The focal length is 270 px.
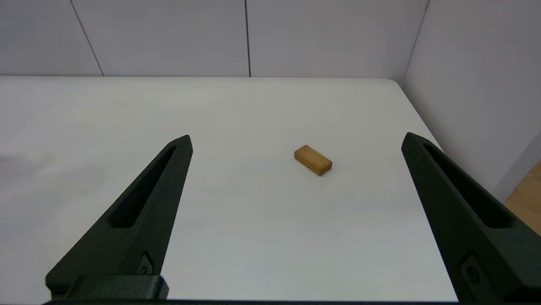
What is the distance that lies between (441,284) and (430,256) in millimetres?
33

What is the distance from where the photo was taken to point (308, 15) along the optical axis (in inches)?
23.54

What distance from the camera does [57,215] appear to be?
1.213 feet

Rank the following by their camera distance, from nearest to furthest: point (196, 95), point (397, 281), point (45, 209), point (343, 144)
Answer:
point (397, 281)
point (45, 209)
point (343, 144)
point (196, 95)

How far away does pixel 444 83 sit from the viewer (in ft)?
1.687

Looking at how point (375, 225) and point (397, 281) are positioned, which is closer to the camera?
point (397, 281)

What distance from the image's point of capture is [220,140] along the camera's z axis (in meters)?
0.499

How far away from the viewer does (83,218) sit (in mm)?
366

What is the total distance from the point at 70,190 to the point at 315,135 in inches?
16.03

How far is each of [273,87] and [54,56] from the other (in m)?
0.557

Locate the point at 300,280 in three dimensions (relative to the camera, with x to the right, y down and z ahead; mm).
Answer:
(32, 138, 300)

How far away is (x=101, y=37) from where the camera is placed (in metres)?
0.646

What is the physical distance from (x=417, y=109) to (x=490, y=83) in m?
0.226

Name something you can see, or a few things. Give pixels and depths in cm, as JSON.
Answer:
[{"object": "rectangular brick", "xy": [313, 160], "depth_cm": 43.4}]

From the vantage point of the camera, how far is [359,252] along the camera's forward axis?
324mm

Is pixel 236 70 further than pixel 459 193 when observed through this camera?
Yes

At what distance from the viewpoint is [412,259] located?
0.317 m

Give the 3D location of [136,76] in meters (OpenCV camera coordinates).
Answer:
(-0.355, -0.203, 0.712)
